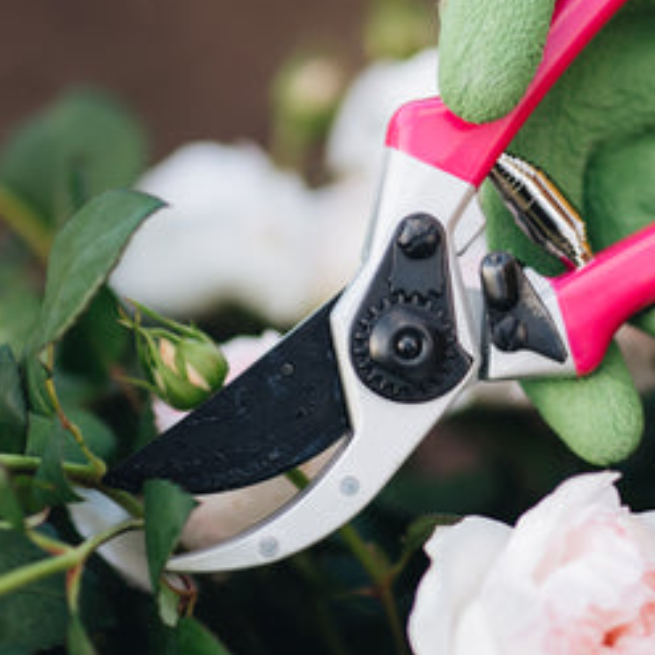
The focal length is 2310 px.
[request] Distance from the pruning shears at 495,297 to the shear spring at 542,209?
[reply] Roughly 0.9 inches
[request] Based on this photo, what's the distance between the point at 88,128 and the point at 534,297?
[reply] Roughly 7.2 inches
[request] What's the camera's distance to the pruning shears at 495,297?
[reply] Roughly 18.9 inches
[request] Which sits further from the lens, the point at 88,128 or the point at 534,297?
[reply] The point at 88,128
[request] Estimate the camera's range to the shear spring at 542,209.
[reply] Roughly 19.4 inches
